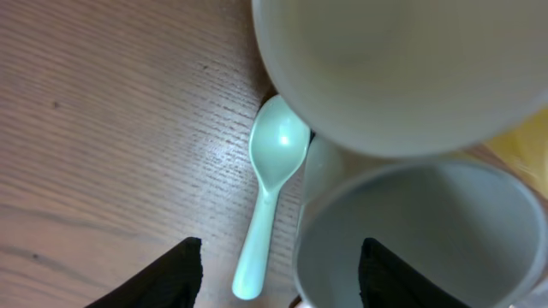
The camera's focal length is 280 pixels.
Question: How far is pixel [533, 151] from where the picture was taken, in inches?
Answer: 6.3 inches.

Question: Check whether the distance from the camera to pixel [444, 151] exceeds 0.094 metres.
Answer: No.

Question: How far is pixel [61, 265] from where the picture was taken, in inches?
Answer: Maybe 8.3 inches.

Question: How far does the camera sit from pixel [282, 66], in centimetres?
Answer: Roughly 6.5 centimetres.

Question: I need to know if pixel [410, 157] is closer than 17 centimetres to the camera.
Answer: Yes.

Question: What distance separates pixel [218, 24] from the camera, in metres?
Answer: 0.137 metres, roughly.

